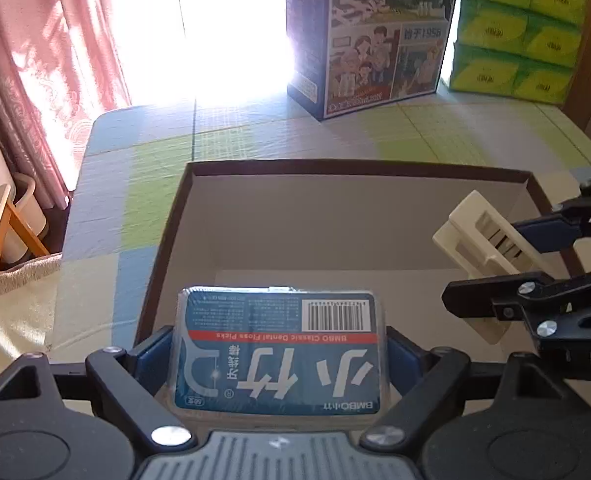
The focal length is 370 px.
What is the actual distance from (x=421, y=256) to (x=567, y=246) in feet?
0.49

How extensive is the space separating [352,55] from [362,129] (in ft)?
0.32

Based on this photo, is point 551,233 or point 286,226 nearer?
point 551,233

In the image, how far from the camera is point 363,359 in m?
0.12

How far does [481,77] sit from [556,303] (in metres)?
0.54

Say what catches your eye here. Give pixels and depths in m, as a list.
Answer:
- open brown cardboard box (355,214): 0.255 m
- blue milk carton case (369,17): 0.367 m

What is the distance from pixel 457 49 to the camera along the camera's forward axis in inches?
18.74

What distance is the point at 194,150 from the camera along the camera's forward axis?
0.41 meters

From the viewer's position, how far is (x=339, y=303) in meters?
0.14

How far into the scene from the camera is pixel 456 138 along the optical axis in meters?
0.45

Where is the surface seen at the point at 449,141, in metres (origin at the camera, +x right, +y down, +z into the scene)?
(0.202, -0.128, 0.438)

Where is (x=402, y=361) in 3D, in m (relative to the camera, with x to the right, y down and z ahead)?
(0.036, 0.041, 0.114)

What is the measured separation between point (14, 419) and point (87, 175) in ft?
1.33

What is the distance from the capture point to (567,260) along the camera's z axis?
0.19 meters

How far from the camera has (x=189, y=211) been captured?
22.0 centimetres

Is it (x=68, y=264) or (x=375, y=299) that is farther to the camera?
(x=68, y=264)

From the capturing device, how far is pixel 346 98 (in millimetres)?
446

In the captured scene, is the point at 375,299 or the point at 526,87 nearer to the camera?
the point at 375,299
